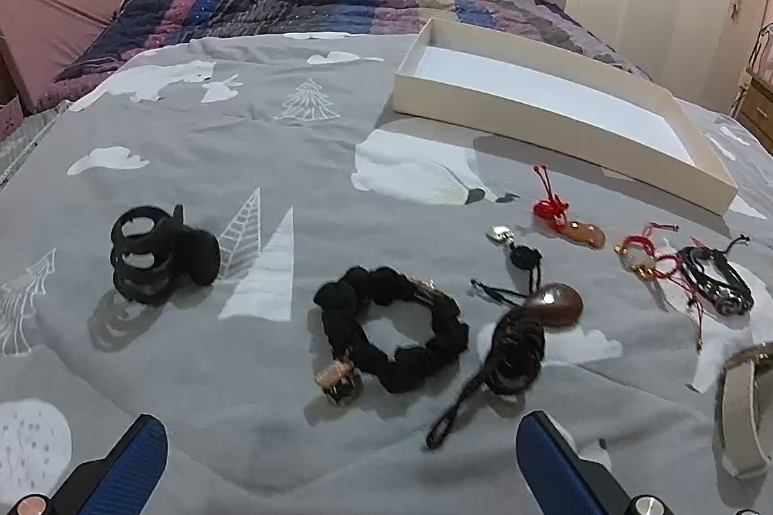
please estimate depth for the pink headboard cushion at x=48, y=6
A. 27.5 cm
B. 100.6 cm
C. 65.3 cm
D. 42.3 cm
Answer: B.
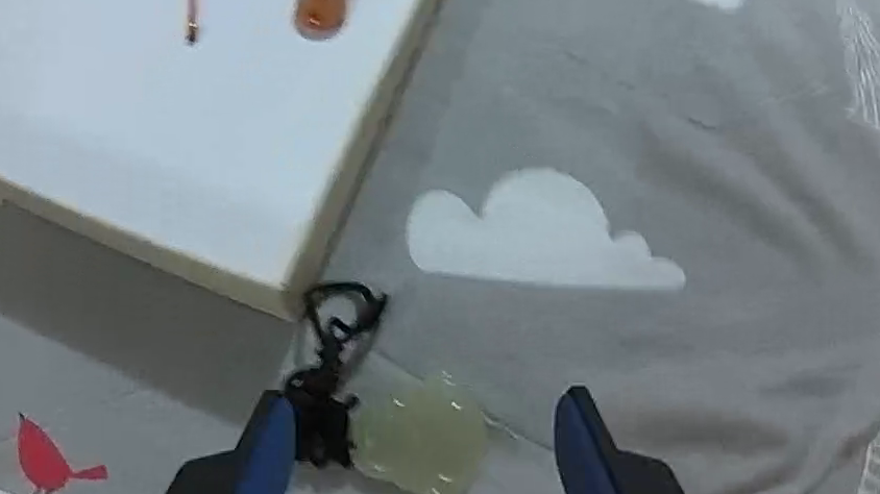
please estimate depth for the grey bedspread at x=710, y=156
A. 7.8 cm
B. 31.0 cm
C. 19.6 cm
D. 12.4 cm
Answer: C.
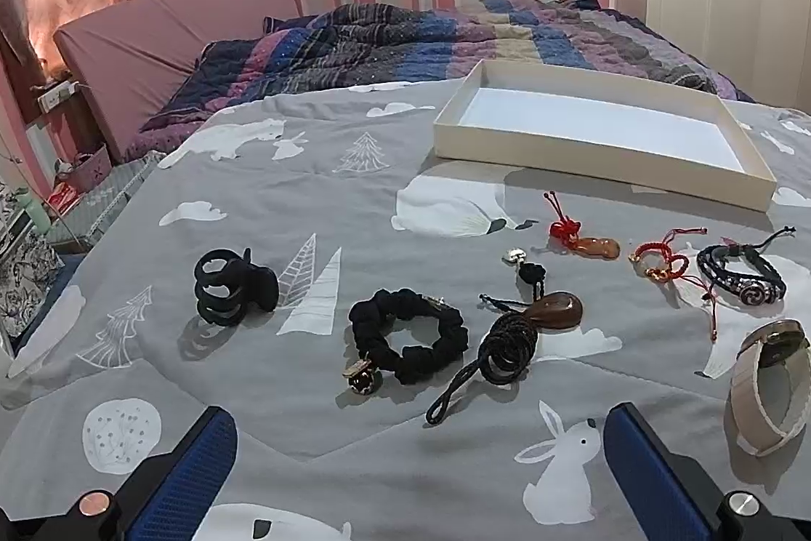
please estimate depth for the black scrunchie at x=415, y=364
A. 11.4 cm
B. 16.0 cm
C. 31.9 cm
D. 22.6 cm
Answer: D.
